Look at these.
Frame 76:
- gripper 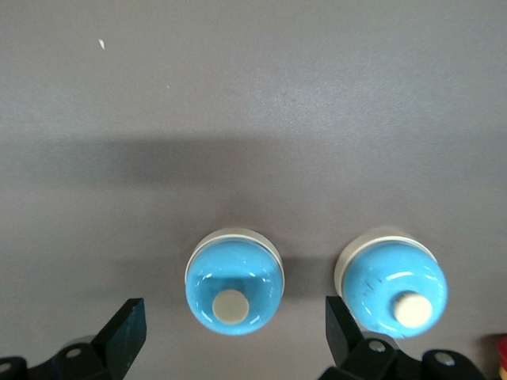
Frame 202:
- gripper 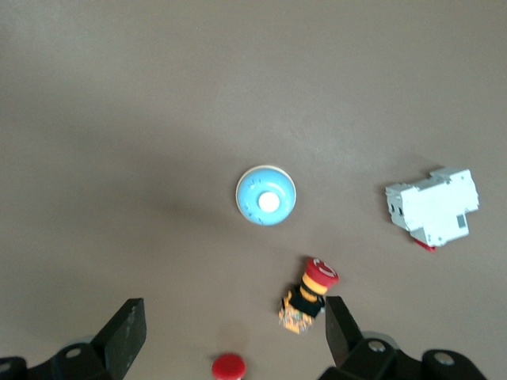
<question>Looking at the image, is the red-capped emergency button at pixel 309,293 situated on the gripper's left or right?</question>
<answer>right</answer>
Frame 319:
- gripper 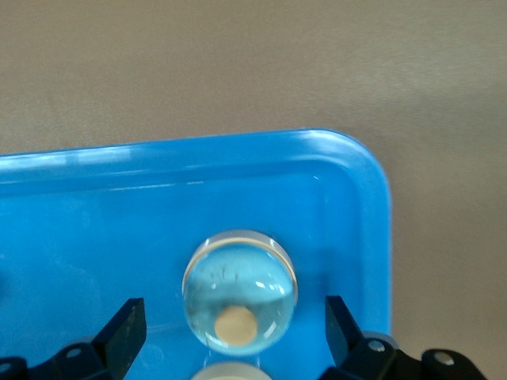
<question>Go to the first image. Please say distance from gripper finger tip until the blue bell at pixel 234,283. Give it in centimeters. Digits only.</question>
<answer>1</answer>
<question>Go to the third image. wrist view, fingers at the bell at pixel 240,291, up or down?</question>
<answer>up</answer>
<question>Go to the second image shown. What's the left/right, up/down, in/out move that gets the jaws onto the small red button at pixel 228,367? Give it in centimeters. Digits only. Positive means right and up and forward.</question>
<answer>(-2, -16, +16)</answer>
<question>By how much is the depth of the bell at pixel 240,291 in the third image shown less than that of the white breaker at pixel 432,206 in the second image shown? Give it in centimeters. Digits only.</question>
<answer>16</answer>
